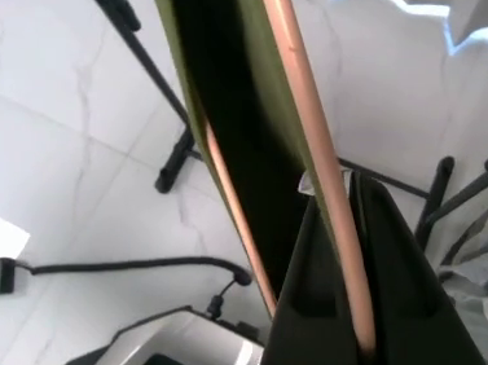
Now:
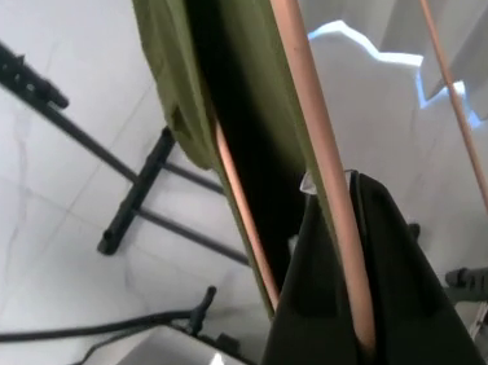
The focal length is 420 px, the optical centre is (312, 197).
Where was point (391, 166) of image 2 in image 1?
[424, 107]
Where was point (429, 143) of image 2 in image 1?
[459, 85]
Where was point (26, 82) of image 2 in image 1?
out of view
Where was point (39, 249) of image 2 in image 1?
[102, 190]
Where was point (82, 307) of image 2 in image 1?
[142, 240]
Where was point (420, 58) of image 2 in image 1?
[447, 9]
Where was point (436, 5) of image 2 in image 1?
out of view
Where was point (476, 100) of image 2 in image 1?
out of view
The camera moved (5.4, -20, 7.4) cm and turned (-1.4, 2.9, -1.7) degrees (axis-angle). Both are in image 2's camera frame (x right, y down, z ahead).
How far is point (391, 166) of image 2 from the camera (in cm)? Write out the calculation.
In image 1: (424, 107)
Lens distortion: small
Without the rotation = (424, 107) rotated by (1.4, -2.9, 1.7) degrees = (405, 100)
Parallax in y = 100 − 166 = -66 px
Pixels from centre = 100 − 197 = -97 px
Depth = (focal length × move down − pixels from centre × move ahead) / parallax = (420 × (-20) − (-97) × 7.4) / (-66) = (-8400 − (-717.8)) / (-66) = -7682.2 / (-66) = 116.4 cm
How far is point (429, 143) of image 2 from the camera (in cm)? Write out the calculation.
In image 1: (459, 85)
Lens distortion: small
Without the rotation = (459, 85) rotated by (1.4, -2.9, 1.7) degrees = (440, 80)
Parallax in y = 80 − 143 = -63 px
Pixels from centre = 80 − 197 = -117 px
Depth = (focal length × move down − pixels from centre × move ahead) / parallax = (420 × (-20) − (-117) × 7.4) / (-63) = (-8400 − (-865.8)) / (-63) = -7534.2 / (-63) = 119.6 cm
